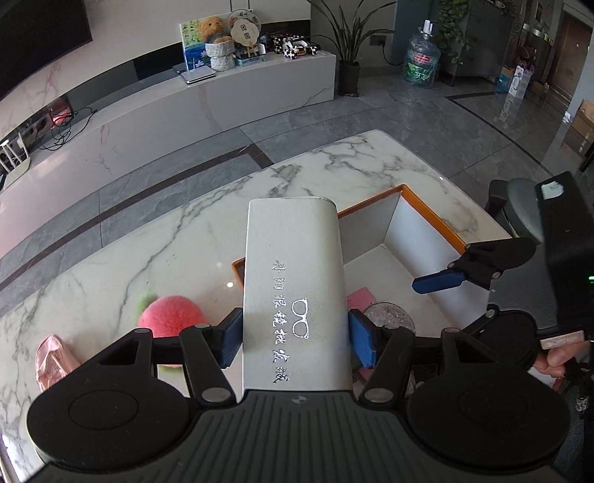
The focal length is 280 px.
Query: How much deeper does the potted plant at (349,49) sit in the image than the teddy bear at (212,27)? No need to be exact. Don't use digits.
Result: fifteen inches
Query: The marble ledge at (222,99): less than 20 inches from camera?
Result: no
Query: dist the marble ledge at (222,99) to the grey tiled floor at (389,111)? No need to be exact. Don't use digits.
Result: thirty-eight inches
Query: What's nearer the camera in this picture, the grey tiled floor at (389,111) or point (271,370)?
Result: point (271,370)
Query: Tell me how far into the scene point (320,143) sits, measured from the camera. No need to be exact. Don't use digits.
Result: forty-eight inches
